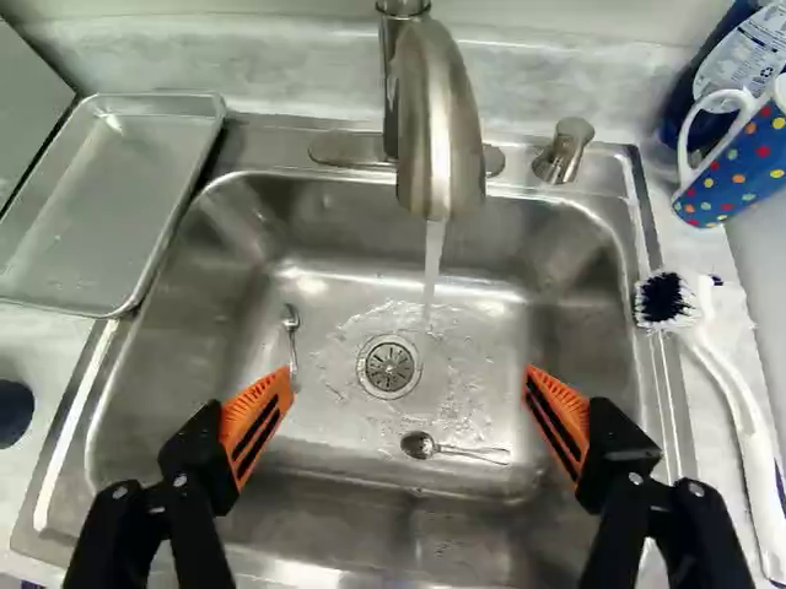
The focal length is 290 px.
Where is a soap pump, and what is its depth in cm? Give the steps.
Location: (565, 151)
Opposite edges: (551, 142), (580, 161)
Span in pixels = √((580 - 551)² + (161 - 142)²) = 35 px
Actual span ≈ 4.1 cm
Depth = focal length × actual span / span in pixels = 290 × 4.1 / 35 = 34.0 cm
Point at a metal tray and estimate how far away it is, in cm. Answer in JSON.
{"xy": [105, 204], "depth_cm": 37.3}
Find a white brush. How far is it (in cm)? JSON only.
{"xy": [736, 406], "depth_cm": 27.0}
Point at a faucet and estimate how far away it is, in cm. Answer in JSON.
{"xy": [439, 122], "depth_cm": 14.8}
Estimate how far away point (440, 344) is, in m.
0.524
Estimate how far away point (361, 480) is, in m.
0.452
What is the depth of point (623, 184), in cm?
37.6
